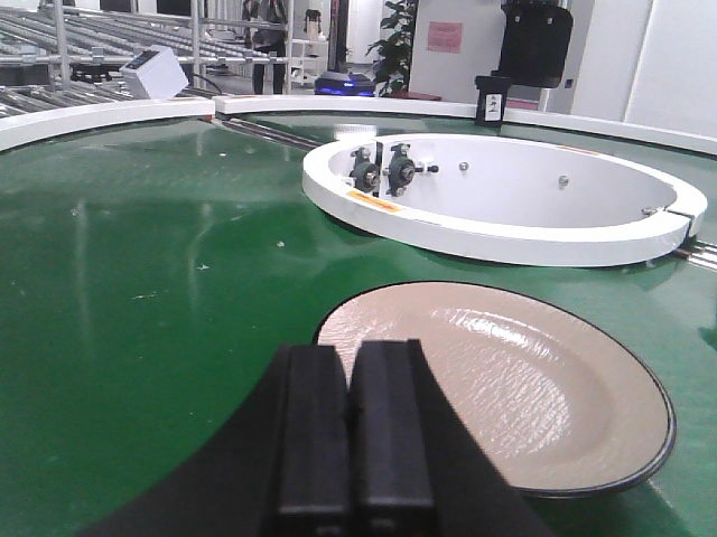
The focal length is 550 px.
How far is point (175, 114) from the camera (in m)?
1.259
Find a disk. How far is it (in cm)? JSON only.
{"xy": [504, 382], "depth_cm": 37.5}
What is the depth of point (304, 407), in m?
0.095
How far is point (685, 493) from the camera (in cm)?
31.9
